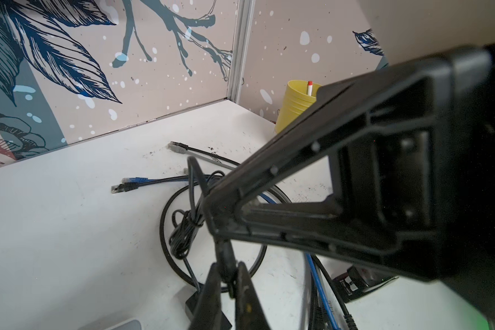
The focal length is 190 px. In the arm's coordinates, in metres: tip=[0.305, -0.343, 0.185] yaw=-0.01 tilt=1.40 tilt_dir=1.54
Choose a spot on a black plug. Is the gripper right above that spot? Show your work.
Black plug: at (225, 257)
Going straight down, the gripper lands at: (225, 271)
Error right in the image ≈ -0.002 m
Error up in the image ≈ 0.000 m
Image right, in the arm's axes = (cos(yaw), sin(yaw)) = (cos(-0.01), sin(-0.01)) = (1.000, -0.010)
Image up, in the arm's axes = (-sin(yaw), cos(yaw)) = (0.010, 1.000)
Move = error right × image right + error up × image up = -0.002 × (1.000, -0.010) + 0.000 × (0.010, 1.000) = (-0.002, 0.000) m
Target = tip + move = (0.305, -0.343) + (-0.002, 0.000) = (0.303, -0.343) m
Length of the move = √((-0.002)² + 0.000²) = 0.002 m
Lined up (within 0.02 m)? 0.002 < 0.02, so yes
